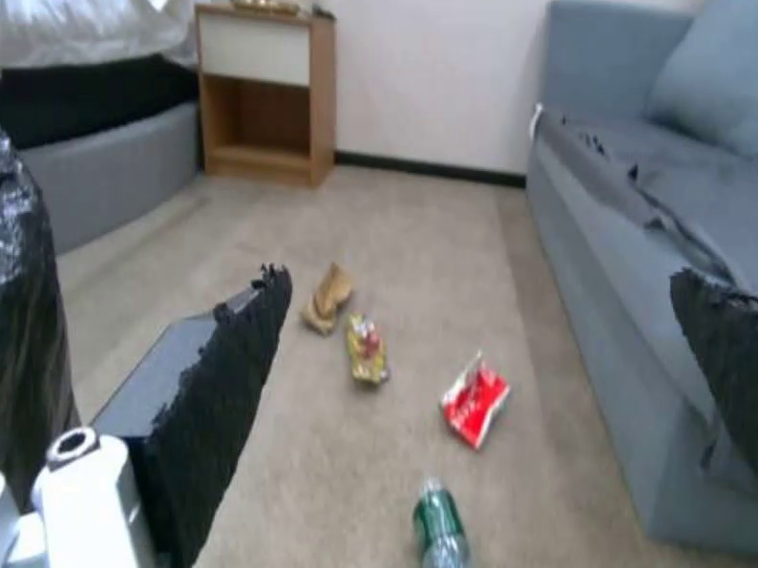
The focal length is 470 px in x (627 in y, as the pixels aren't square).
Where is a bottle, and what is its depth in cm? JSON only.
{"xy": [440, 535], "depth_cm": 54.8}
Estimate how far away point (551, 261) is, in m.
1.321
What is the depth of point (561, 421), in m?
0.838
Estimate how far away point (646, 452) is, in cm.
65.9
